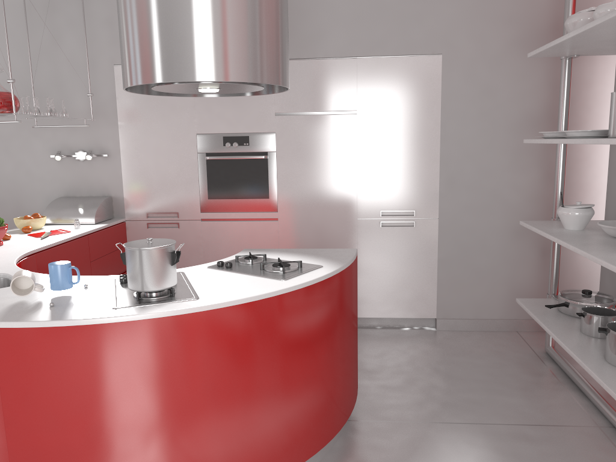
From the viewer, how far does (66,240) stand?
3.30 meters

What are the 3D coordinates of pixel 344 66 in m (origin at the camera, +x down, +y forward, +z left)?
(-1.18, 3.83, -0.26)

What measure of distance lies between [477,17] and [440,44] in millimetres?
304

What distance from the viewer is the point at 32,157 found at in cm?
414

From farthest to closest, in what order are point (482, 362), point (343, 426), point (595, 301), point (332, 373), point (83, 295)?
point (482, 362)
point (595, 301)
point (343, 426)
point (332, 373)
point (83, 295)

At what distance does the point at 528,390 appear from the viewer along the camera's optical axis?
309cm

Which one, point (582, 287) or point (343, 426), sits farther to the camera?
point (582, 287)

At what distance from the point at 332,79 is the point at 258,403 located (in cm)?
254

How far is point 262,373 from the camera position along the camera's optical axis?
6.74ft

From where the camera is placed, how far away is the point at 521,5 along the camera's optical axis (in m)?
3.66

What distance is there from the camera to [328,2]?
377 centimetres

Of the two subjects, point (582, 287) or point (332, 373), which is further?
point (582, 287)

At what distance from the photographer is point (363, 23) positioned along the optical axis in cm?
377

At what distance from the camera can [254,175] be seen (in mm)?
4018

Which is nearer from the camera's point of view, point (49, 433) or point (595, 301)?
point (49, 433)

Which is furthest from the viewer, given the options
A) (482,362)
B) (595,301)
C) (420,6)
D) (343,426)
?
(420,6)

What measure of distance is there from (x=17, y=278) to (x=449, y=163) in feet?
9.54

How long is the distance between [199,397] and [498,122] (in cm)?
292

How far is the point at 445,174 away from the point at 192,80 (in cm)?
251

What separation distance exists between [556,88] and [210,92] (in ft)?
8.85

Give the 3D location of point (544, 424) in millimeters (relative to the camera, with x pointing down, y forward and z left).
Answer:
(986, 2718, -1206)

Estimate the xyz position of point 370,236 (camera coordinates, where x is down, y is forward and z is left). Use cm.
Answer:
(4, 402, -47)

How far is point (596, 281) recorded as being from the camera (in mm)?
3934
